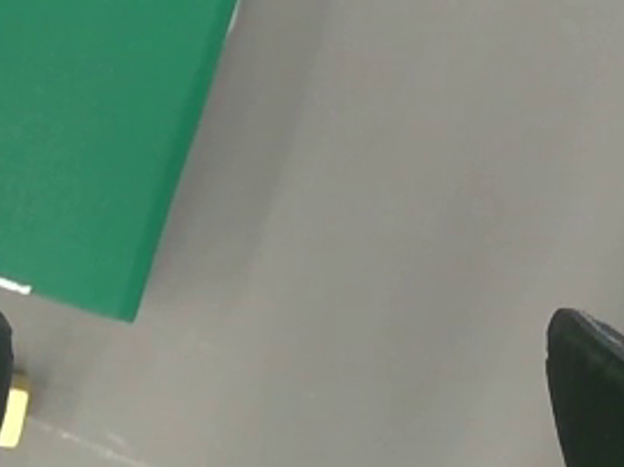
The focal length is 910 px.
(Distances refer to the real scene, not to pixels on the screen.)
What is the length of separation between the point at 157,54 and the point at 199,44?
0.01 meters

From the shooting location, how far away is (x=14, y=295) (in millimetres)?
373

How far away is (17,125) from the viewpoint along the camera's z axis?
1.000ft

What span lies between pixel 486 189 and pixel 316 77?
10.1cm

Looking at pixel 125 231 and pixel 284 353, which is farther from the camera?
pixel 284 353

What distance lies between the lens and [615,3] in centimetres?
45.3

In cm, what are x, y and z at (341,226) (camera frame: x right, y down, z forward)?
(1.4, -0.3, 41.5)

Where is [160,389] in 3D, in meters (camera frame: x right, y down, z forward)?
(-0.066, 0.068, 0.394)

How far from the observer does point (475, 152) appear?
43.4 cm

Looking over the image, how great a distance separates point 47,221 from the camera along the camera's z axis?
30.5 cm

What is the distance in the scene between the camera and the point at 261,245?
1.325 ft

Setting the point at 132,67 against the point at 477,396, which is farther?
the point at 477,396

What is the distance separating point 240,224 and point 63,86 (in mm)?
118

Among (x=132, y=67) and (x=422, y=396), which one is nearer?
(x=132, y=67)

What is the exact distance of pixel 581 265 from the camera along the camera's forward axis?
0.46 metres

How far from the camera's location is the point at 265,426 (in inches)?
16.14

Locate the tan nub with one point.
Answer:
[19, 410]

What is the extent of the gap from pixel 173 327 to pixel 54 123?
12.2 cm
